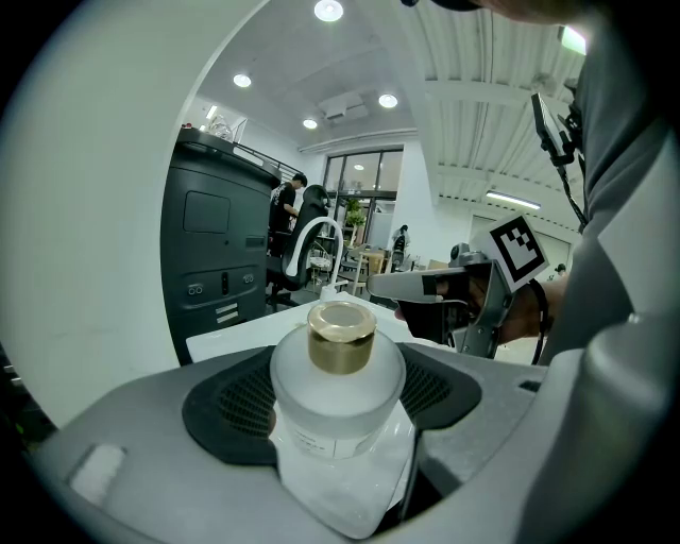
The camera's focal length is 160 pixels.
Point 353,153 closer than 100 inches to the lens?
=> no
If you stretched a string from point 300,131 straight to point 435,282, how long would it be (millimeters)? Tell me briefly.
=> Straight-line distance, point 300,131 to point 435,282: 7133 millimeters.
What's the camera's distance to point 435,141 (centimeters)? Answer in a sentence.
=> The distance from the camera to point 435,141 is 166.1 centimeters.
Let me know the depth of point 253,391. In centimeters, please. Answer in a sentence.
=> From the viewpoint of this photo, point 253,391 is 5.5 centimeters away.
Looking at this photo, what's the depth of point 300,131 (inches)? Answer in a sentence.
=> The distance between the lens and point 300,131 is 188.4 inches.
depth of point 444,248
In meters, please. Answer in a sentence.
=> Point 444,248 appears at a camera distance of 4.231 meters.
